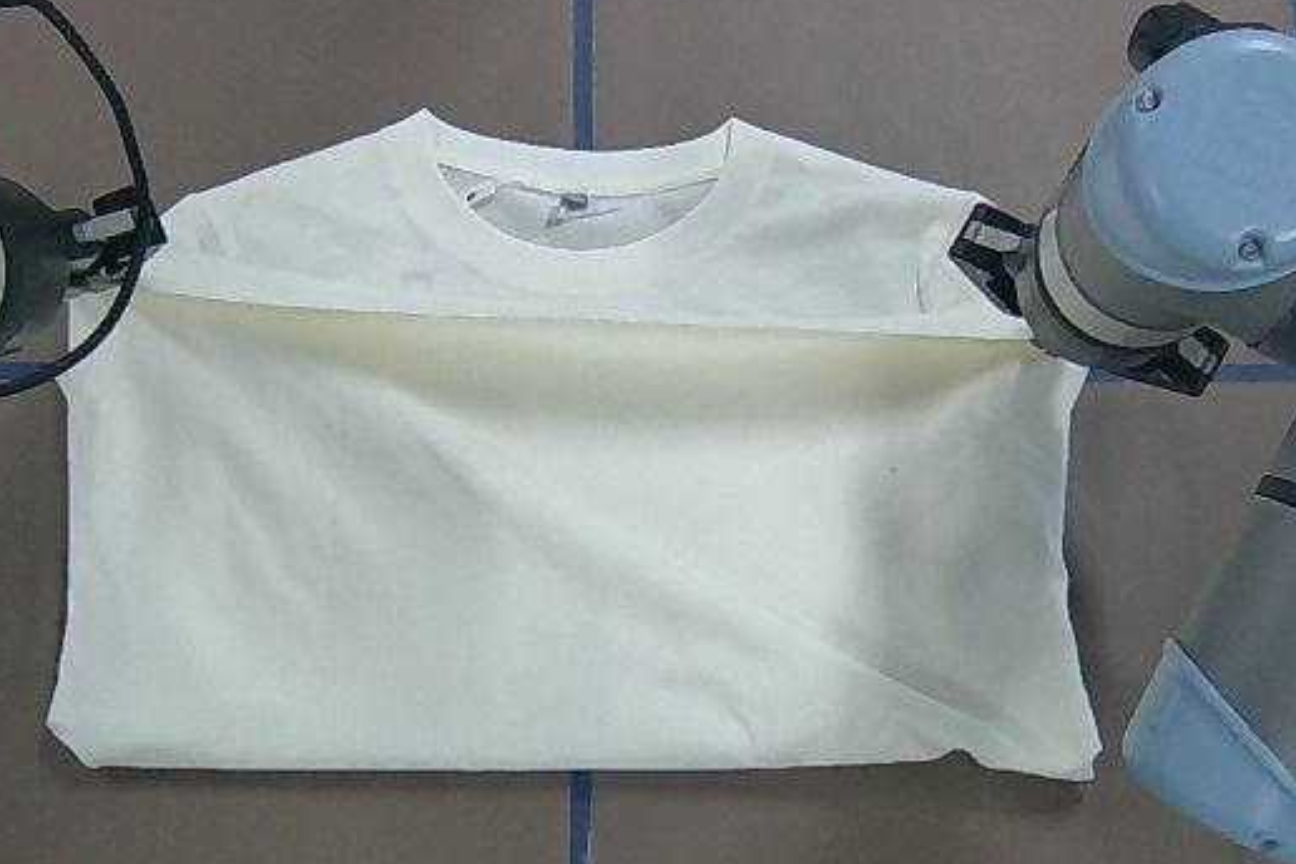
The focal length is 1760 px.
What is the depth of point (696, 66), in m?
0.97
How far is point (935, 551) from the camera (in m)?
0.84
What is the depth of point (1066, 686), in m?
0.82
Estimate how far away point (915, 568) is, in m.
0.84
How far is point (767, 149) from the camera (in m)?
0.94
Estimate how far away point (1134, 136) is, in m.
0.53
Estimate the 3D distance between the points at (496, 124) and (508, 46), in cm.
5.4
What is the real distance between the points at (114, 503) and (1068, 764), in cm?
46.7
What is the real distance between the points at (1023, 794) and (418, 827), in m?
0.28
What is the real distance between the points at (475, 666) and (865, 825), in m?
0.20
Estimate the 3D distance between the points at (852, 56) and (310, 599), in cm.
42.9
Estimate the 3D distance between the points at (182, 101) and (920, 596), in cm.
48.2
